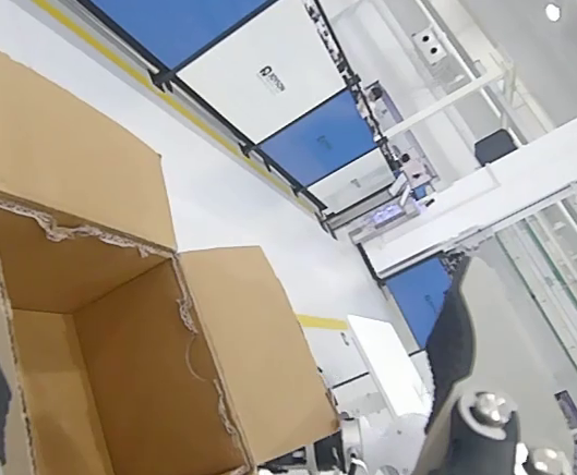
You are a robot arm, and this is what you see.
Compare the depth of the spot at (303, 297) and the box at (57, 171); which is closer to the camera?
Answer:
The box at (57, 171)
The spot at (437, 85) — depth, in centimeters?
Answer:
658.6cm
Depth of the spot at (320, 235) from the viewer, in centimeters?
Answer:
529.1cm
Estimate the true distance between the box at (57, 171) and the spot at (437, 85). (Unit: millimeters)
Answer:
6724mm
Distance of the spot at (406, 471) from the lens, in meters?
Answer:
0.655m
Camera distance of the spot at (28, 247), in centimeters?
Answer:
41.1cm
